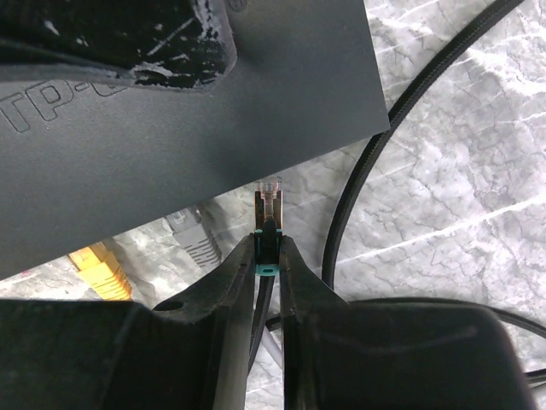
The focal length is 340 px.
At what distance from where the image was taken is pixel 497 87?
14.1cm

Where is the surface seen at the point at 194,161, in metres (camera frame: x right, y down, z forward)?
(-0.029, -0.014, 0.115)

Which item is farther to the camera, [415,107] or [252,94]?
[415,107]

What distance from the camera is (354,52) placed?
106 millimetres

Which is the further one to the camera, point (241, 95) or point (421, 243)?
point (421, 243)

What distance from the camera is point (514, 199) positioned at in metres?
0.168

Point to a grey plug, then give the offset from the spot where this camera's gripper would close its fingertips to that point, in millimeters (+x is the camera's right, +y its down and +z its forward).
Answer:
(194, 232), offset (-30, -6, -11)

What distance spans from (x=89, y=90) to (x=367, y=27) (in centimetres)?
8.8

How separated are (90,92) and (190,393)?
90 millimetres

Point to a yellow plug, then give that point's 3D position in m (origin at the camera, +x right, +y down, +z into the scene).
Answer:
(101, 269), at (-0.074, 0.028, 0.139)

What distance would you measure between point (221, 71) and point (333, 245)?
0.109 meters

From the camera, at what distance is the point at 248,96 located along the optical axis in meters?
0.108

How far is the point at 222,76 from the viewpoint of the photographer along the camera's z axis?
2.61 inches

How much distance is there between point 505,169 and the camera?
0.522 ft

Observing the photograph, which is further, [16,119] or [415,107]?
[415,107]

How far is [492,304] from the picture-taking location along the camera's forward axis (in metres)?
0.200

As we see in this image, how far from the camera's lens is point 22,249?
122mm

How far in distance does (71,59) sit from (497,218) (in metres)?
0.191

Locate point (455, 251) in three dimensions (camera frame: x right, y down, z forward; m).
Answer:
(0.094, 0.026, 0.178)
